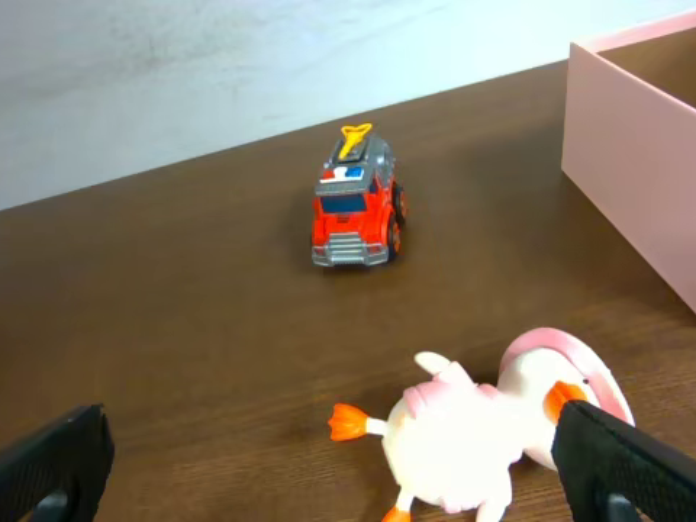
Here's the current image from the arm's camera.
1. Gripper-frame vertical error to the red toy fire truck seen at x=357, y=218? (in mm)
down by 44 millimetres
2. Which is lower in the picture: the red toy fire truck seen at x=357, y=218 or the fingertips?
the fingertips
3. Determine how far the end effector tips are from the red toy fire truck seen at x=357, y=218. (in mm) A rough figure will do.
240 millimetres
